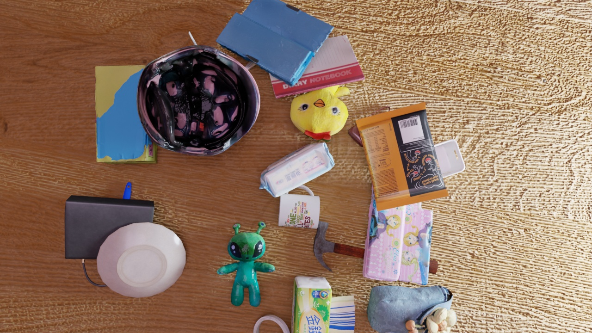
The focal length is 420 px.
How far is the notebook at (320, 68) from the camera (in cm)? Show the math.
Edge pixels: (269, 76), (355, 57)
Real span ≈ 20.8 cm
Span in the image = sqrt((355 - 269)^2 + (76 - 57)^2) = 88 px
Distance = focal length * real span / span in the image = 420 * 20.8 / 88 = 99.3 cm
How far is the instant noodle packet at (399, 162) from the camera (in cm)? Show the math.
Edge pixels: (386, 111), (409, 204)
Real span ≈ 21.9 cm
Span in the image = sqrt((409 - 386)^2 + (204 - 111)^2) = 96 px
Distance = focal length * real span / span in the image = 420 * 21.9 / 96 = 95.8 cm
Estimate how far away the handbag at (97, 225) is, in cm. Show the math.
Edge pixels: (64, 221), (152, 220)
Real span ≈ 19.8 cm
Span in the image = sqrt((152 - 64)^2 + (221 - 220)^2) = 88 px
Distance = focal length * real span / span in the image = 420 * 19.8 / 88 = 94.5 cm
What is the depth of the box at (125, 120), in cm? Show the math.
Edge pixels: (124, 65), (126, 162)
Real span ≈ 22.2 cm
Span in the image = sqrt((126 - 124)^2 + (162 - 65)^2) = 97 px
Distance = focal length * real span / span in the image = 420 * 22.2 / 97 = 96.1 cm
